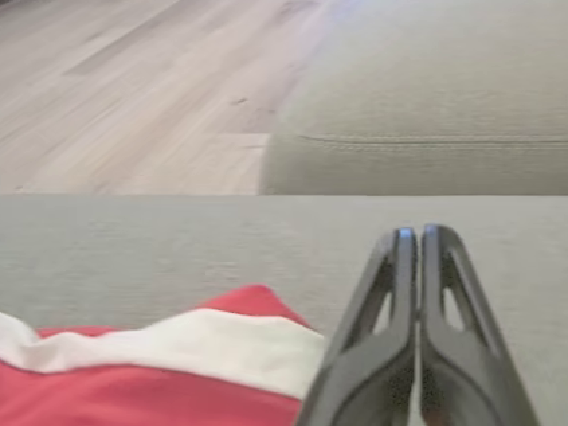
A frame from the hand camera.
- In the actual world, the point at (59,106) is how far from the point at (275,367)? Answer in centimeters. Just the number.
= 152
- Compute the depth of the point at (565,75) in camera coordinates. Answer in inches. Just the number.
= 18
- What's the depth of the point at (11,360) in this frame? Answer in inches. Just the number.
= 9
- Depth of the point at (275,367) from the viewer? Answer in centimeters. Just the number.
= 19
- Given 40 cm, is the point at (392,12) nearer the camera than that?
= nope
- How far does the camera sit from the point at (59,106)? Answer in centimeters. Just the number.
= 160
